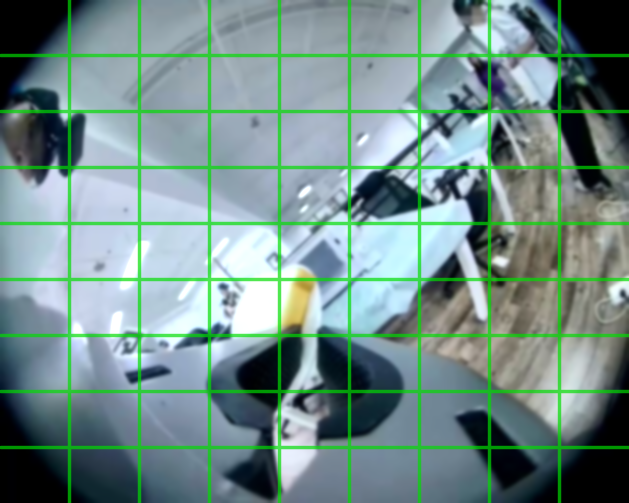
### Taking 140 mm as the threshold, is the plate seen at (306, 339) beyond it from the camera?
No

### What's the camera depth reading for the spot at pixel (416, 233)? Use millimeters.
492 mm

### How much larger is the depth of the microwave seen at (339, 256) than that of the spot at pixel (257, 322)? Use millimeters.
457 mm

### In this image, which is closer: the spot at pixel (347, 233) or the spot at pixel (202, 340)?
The spot at pixel (347, 233)

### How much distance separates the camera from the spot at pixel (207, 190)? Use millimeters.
1402 mm

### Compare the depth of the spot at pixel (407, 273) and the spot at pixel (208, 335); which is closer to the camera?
The spot at pixel (407, 273)

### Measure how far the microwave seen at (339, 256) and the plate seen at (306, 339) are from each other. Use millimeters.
495 mm

